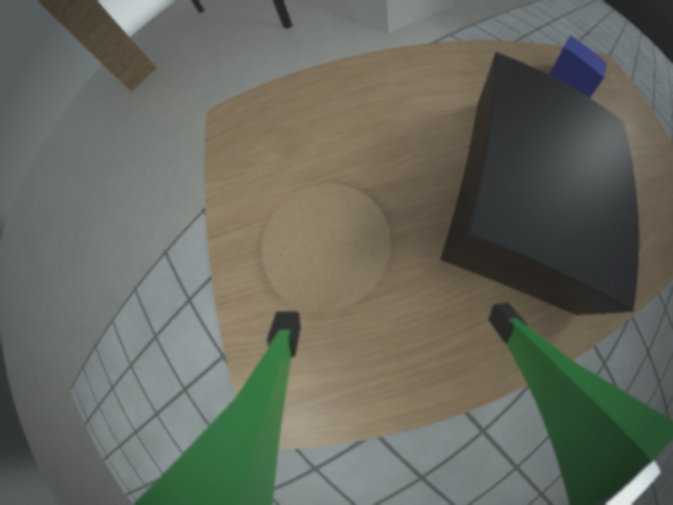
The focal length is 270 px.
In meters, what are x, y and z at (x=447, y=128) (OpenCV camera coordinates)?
(0.090, -0.101, 0.186)

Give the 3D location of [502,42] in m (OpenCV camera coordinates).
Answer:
(0.199, -0.251, 0.202)

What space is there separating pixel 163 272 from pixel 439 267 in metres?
0.226

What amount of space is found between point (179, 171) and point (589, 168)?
129.3cm

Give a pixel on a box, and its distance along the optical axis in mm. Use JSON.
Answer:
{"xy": [547, 195], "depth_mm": 103}

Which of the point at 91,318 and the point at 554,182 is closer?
the point at 554,182

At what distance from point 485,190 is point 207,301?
7.94 inches

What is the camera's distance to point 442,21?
3.294ft

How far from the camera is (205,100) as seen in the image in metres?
1.106

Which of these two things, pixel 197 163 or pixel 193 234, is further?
pixel 197 163

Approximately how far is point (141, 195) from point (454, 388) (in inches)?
55.77

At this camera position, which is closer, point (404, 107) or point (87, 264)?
point (404, 107)

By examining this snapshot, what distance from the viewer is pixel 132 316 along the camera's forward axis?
200 mm

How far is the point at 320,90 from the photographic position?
216mm

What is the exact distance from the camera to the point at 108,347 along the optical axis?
0.654 feet

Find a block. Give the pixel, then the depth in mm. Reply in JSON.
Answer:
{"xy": [571, 72], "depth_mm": 150}

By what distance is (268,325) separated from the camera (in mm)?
175

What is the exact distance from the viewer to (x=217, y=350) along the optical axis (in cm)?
17.9

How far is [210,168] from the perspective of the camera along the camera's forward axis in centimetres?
21.6
